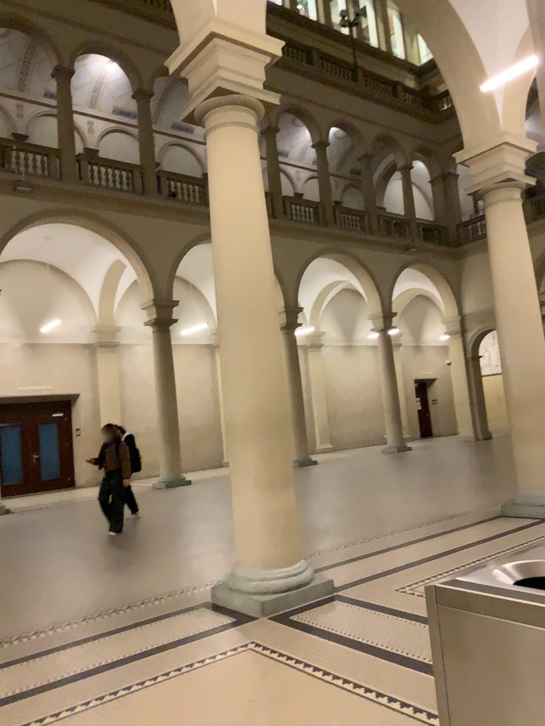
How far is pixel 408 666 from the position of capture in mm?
3338

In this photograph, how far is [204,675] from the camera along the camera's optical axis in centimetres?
345

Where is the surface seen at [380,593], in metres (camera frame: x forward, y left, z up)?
(4.62, -0.83, -1.82)

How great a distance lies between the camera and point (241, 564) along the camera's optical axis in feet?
16.2

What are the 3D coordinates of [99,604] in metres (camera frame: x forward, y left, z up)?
(4.78, 1.36, -1.97)

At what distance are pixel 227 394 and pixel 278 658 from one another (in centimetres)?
201

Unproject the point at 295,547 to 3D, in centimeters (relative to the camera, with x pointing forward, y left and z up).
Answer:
(488, -19, -155)

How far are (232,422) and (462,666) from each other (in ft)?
11.7

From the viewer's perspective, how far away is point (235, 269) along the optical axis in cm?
494

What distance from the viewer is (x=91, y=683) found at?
11.4 feet

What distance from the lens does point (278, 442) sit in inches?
189

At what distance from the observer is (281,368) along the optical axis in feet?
16.1

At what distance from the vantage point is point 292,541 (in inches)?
191

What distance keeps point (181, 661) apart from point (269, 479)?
1.50 meters

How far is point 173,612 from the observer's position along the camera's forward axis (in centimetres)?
454
